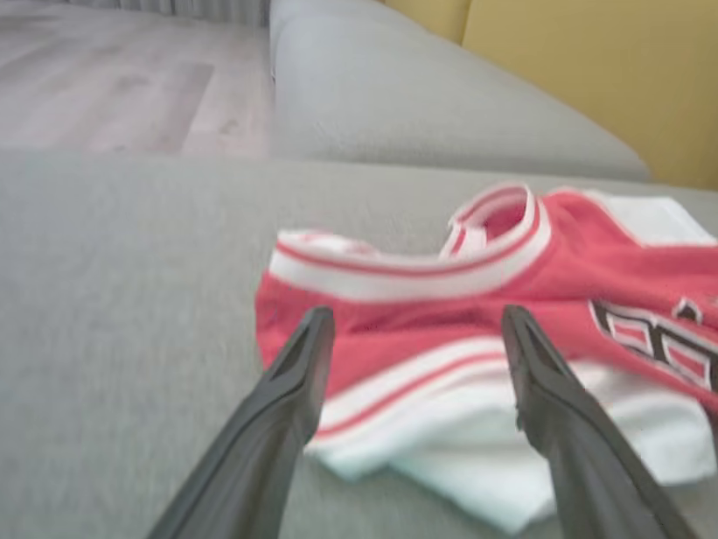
> What distance separates the garment near column 470, row 366 from the camera?
0.143 m or so.
> What's the z-distance of point column 114, row 174 from the camera?
Its depth is about 0.300 m.
> What's the distance from my viewpoint to point column 400, row 19?
About 1.589 m from the camera.
> checking depth order, point column 278, row 405 or point column 486, row 475 nearer the camera?
Point column 278, row 405 is the nearer one.
> What is the depth value of point column 23, row 477?
Its depth is about 0.130 m.
> Tell me the distance between point column 400, row 19 and the garment near column 470, row 366.
1.736 m
